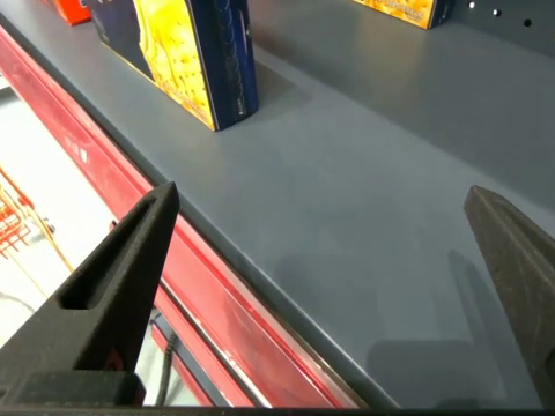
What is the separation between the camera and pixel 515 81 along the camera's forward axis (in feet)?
0.874

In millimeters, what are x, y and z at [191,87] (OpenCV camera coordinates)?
(-50, -71, 223)

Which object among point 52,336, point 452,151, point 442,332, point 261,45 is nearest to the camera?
point 52,336

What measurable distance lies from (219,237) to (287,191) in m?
0.043

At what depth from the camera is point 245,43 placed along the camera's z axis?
210mm

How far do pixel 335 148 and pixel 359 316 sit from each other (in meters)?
0.104

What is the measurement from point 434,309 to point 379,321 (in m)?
0.024

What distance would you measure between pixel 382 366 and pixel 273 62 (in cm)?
23.1

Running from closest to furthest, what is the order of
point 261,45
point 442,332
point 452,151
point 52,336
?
point 52,336
point 442,332
point 452,151
point 261,45

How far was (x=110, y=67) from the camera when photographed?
0.284m

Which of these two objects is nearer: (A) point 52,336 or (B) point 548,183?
(A) point 52,336

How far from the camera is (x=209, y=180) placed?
0.674 feet

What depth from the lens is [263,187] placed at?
0.201 meters

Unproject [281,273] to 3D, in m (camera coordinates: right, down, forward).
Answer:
(0.002, 0.029, 0.165)

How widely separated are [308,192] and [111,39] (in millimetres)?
205

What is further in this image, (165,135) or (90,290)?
(165,135)

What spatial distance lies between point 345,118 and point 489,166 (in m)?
0.090

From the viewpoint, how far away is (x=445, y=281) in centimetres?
16.0

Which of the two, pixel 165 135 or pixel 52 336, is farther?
pixel 165 135

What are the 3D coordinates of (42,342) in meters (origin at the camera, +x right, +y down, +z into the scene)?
(-0.043, 0.024, 0.071)

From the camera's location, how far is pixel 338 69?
11.08 inches

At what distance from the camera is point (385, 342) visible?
0.471ft

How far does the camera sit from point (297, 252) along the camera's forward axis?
17.4 cm
